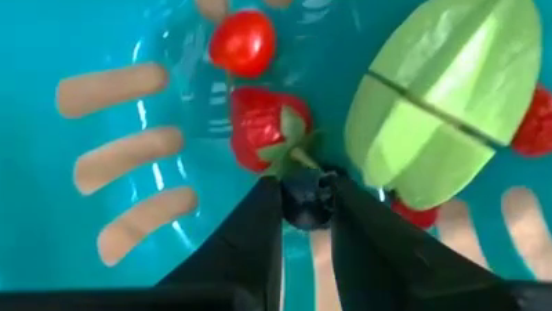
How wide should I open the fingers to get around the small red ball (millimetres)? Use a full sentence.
The breadth of the small red ball is about 23 millimeters.

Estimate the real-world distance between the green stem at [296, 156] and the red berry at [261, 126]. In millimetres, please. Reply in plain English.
Straight-line distance, the green stem to the red berry: 17 millimeters.

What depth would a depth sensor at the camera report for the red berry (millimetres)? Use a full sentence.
The red berry lies at roughly 162 millimeters from the camera.

